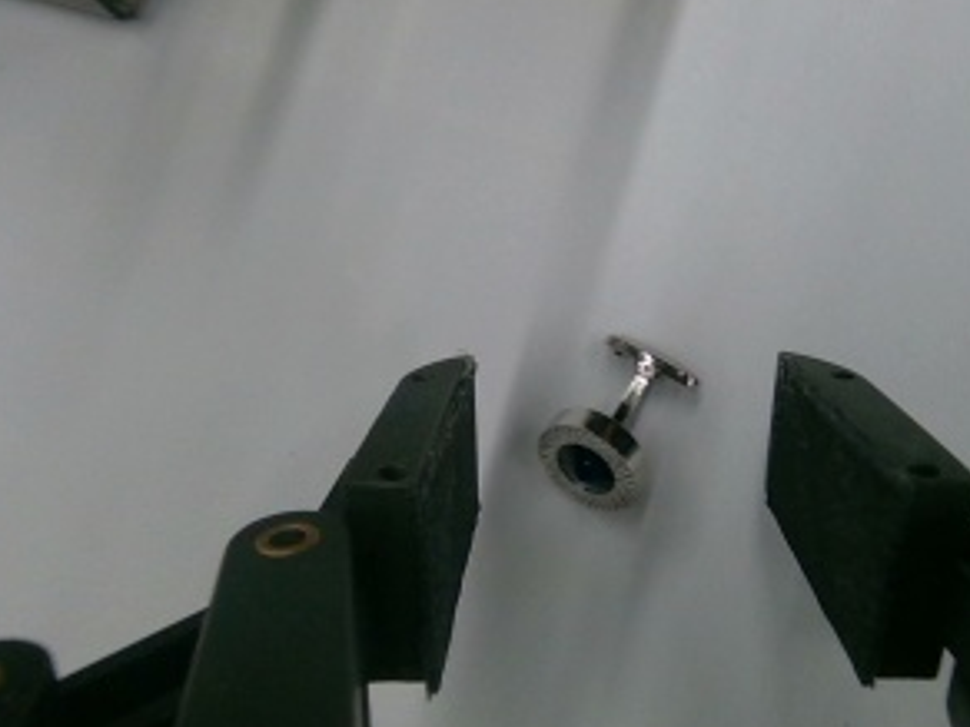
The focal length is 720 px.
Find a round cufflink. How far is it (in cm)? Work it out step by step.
Location: (592, 456)
Edges: (575, 499), (649, 350)
Apparent span = √((649 - 575)² + (499 - 350)²) = 166 px
Physical span ≈ 2.9 cm
Depth = focal length × physical span / apparent span = 720 × 2.9 / 166 = 12.6 cm
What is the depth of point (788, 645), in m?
0.121
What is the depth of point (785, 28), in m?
0.132
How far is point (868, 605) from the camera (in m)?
0.074
